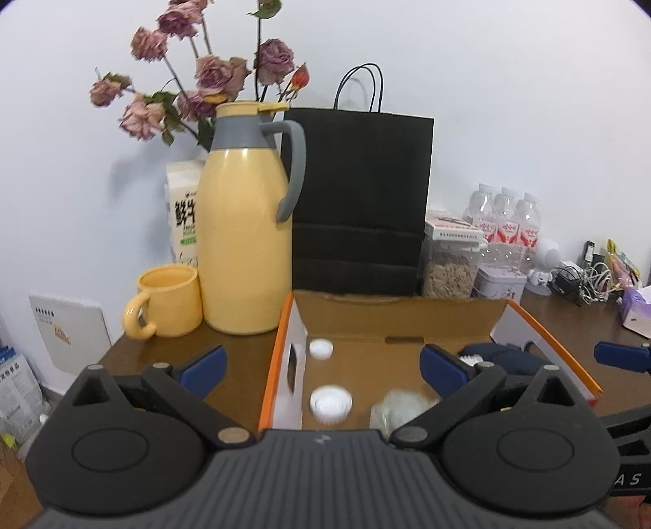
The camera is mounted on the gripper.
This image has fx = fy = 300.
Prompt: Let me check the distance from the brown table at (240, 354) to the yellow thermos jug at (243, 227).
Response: 16.0 cm

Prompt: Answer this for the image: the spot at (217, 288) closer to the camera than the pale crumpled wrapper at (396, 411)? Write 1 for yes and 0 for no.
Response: 0

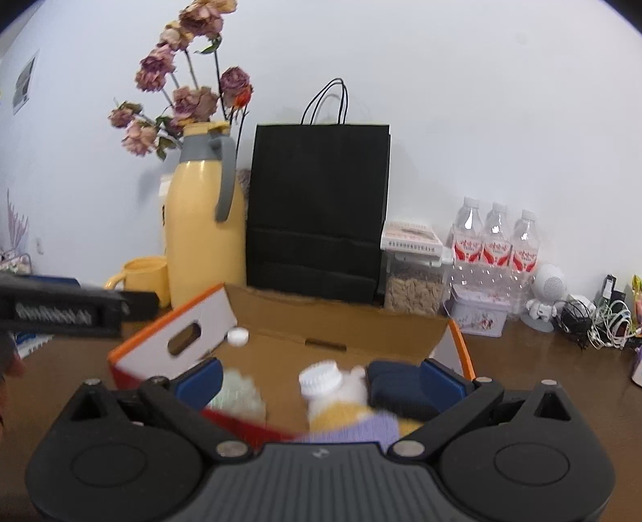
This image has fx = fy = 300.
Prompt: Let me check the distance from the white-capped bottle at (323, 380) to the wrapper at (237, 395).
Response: 7.5 cm

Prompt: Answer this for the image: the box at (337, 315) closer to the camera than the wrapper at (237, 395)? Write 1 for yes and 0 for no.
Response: 0

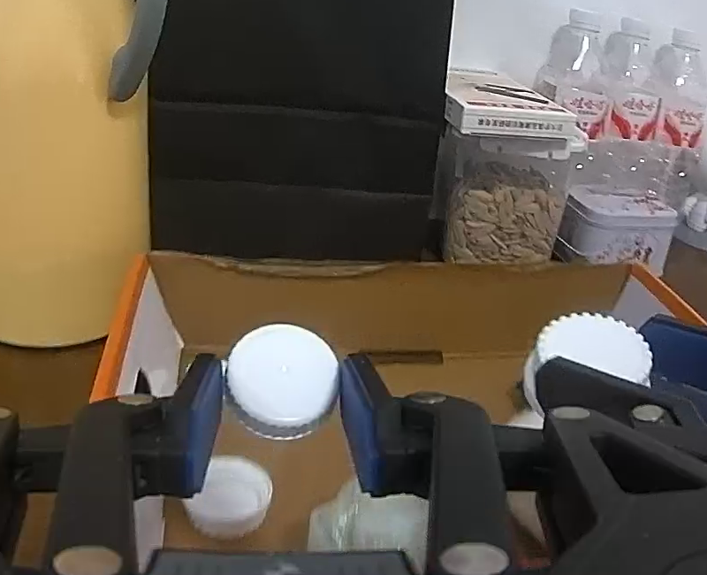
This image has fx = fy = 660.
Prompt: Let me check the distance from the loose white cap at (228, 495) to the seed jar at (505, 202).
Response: 34.9 cm

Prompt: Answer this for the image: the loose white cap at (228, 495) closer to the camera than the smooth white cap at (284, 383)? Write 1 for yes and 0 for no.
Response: 0

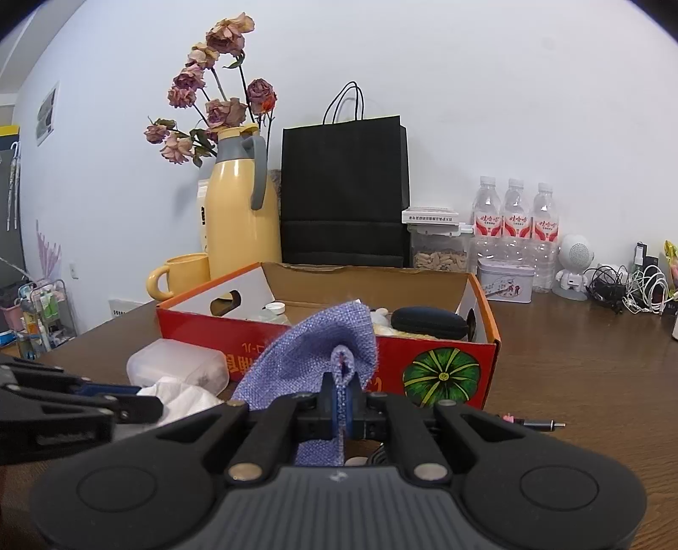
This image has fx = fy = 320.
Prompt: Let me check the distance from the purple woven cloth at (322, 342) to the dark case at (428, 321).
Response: 14.3 cm

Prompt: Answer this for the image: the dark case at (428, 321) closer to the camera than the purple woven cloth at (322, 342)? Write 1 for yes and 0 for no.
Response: 0

